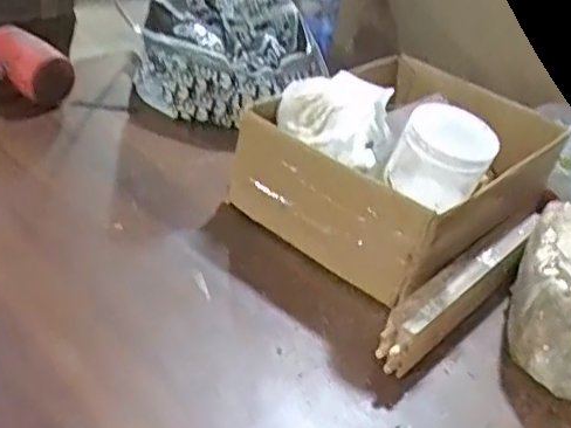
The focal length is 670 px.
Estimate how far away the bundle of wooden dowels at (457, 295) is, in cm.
66.2
